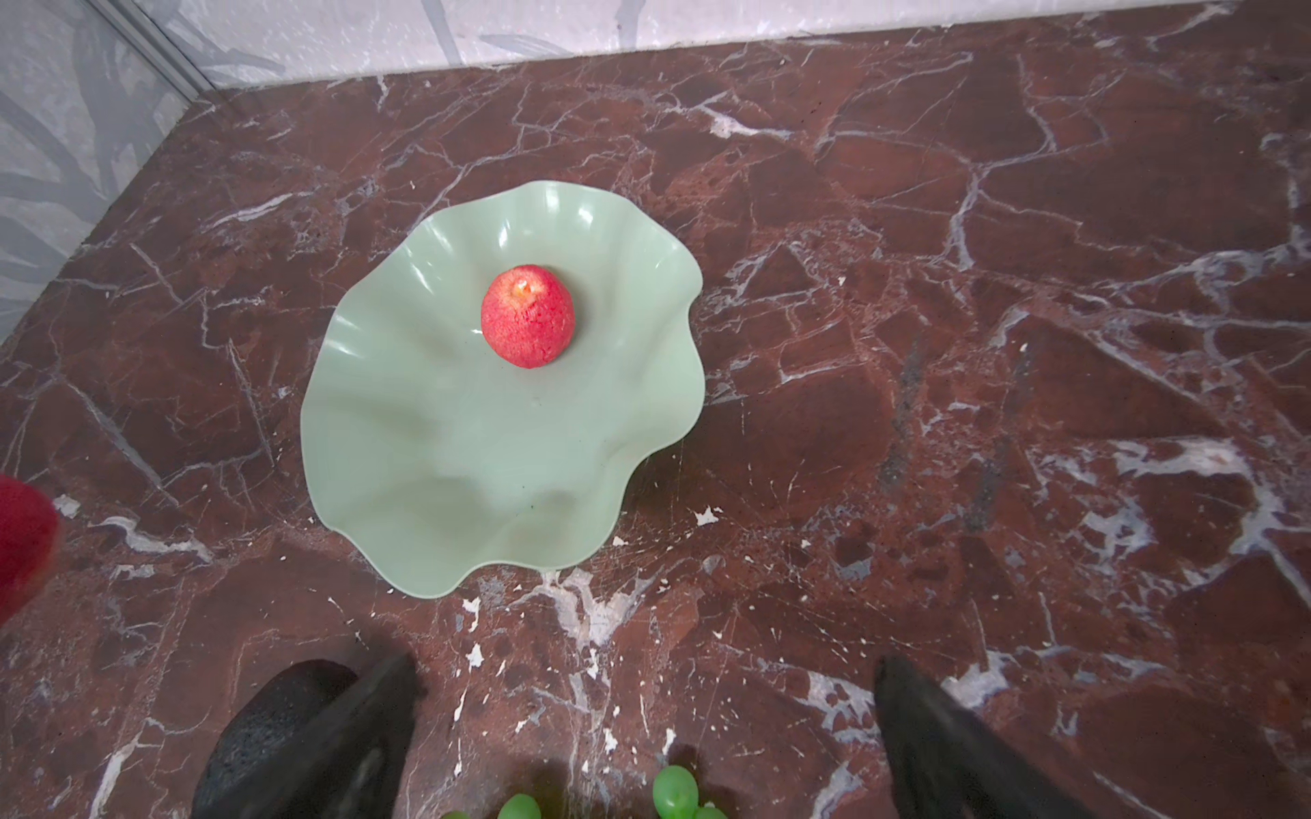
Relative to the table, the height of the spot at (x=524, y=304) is 5.4 cm.
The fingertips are 15.1 cm off the table.
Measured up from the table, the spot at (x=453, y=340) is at 2.0 cm.
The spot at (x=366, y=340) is 5.5 cm above the table.
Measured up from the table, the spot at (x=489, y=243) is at 4.8 cm.
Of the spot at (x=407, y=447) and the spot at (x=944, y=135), the spot at (x=407, y=447) is higher.
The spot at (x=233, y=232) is 0.0 cm above the table.
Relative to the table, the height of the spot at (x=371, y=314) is 5.8 cm.
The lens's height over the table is 25.6 cm.
